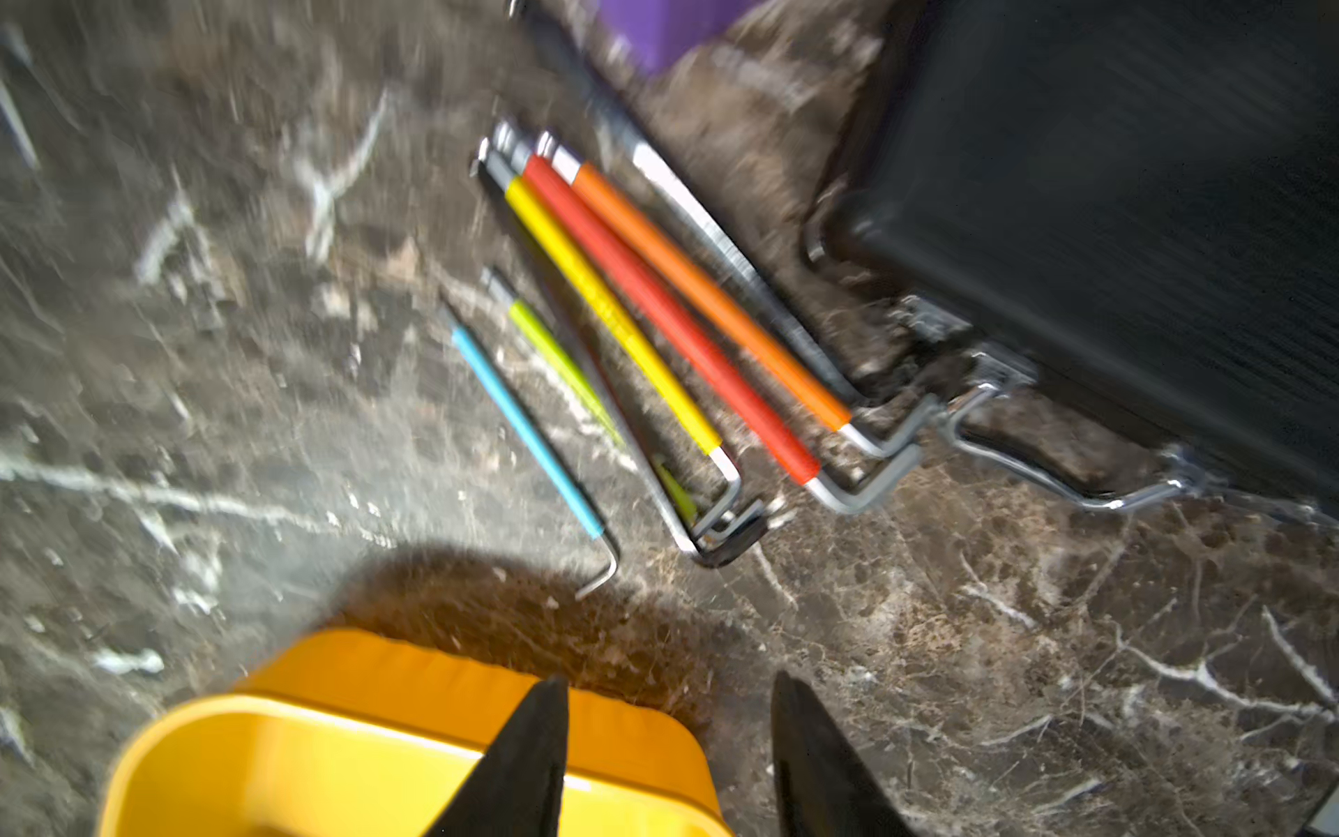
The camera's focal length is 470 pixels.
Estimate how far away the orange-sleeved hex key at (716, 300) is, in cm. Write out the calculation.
Actual size ≈ 20.9 cm
Edge pixels: (536, 147), (895, 453)
Size in pixels = √((895 − 536)² + (453 − 147)²) = 472 px
Distance from the camera = focal length × actual size / size in pixels = 470 × 20.9 / 472 = 20.8 cm
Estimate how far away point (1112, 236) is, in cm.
16.1
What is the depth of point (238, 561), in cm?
22.6
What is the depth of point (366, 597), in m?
0.231
